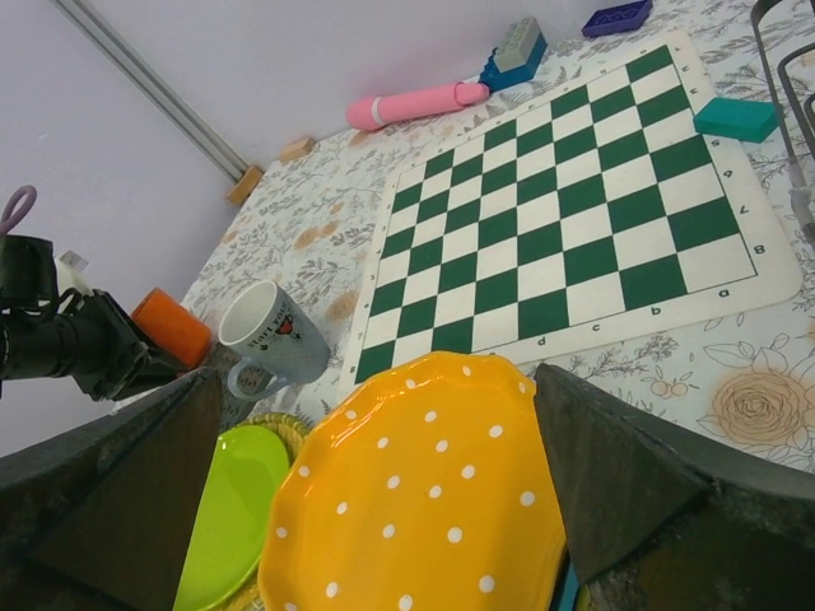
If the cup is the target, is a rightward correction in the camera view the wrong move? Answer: Yes
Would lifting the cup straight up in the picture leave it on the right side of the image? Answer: No
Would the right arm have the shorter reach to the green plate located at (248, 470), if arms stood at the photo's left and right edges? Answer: No
